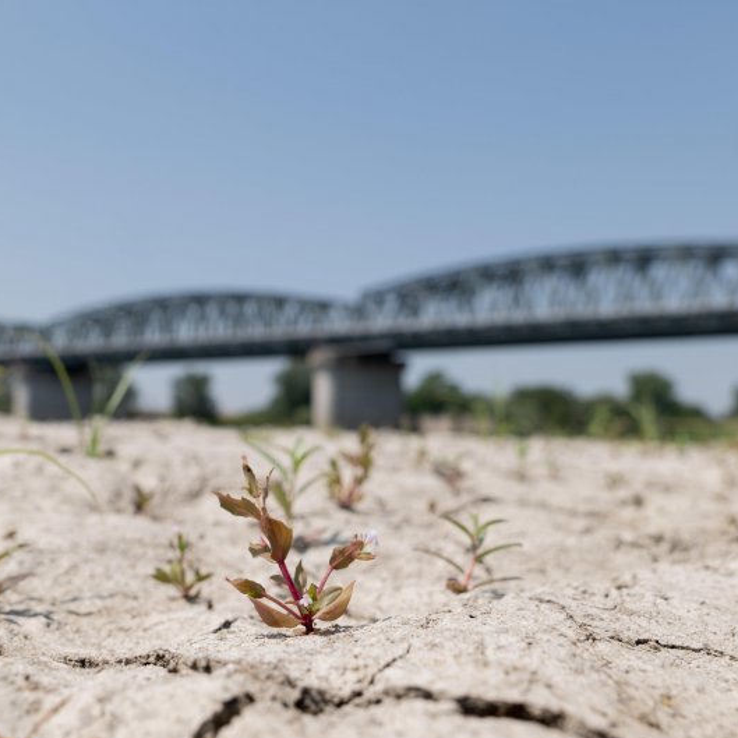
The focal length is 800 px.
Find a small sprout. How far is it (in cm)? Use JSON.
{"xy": [296, 579], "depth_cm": 26.4}
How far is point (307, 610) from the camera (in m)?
0.259
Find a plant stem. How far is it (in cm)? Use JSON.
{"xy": [296, 596], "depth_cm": 26.0}
